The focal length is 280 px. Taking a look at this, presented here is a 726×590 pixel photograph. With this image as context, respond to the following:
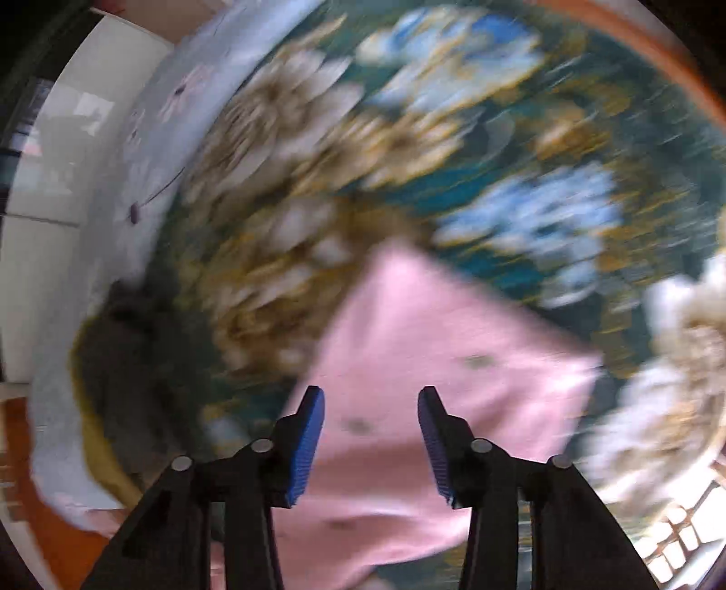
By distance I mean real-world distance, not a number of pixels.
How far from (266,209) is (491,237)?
0.212 m

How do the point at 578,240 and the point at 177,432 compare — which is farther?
the point at 177,432

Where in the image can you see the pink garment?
[408, 327]

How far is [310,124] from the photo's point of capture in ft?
0.783

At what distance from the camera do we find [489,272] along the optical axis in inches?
7.18

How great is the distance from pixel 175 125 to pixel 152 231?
171 millimetres

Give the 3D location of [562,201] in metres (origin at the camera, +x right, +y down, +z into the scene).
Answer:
(0.142, -0.082, 0.154)

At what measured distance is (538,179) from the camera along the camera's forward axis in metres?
0.162

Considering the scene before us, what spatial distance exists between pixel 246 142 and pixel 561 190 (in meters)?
0.337

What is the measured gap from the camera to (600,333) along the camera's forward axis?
146mm

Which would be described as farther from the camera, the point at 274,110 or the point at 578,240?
the point at 274,110

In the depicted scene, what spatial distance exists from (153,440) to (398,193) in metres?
0.411

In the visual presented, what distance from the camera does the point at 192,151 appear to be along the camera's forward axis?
0.985ft

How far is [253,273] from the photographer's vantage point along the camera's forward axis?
259mm

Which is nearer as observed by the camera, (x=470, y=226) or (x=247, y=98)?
(x=470, y=226)

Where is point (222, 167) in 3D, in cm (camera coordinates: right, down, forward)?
(-18.3, -18.7, 28.5)

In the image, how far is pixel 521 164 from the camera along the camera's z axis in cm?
16.6

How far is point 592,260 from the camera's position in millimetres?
147
